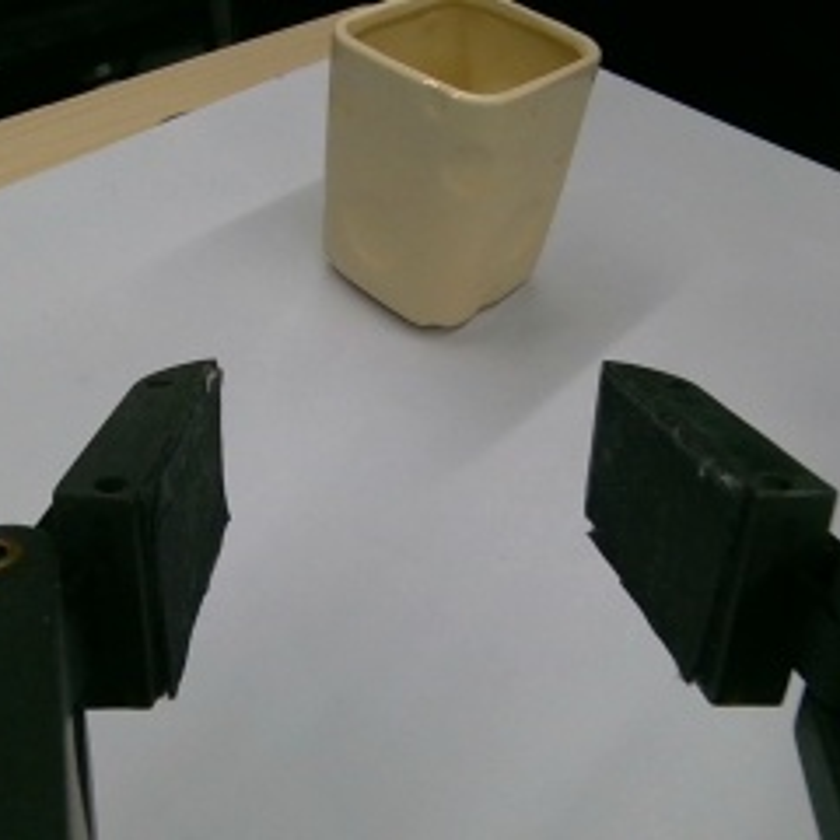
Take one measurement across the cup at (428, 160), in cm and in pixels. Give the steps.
True size ~ 9.5 cm
Edges: (326, 155), (563, 168)
Size in pixels = sqrt((563 - 326)**2 + (168 - 155)**2) = 237 px
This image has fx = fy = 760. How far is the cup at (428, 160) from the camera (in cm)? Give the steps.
Depth = focal length * true size / size in pixels = 760 * 9.5 / 237 = 30.5 cm
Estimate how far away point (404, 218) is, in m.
0.30
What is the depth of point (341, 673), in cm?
23.3
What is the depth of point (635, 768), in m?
0.22
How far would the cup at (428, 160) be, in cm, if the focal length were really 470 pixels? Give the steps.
Depth = focal length * true size / size in pixels = 470 * 9.5 / 237 = 18.8 cm
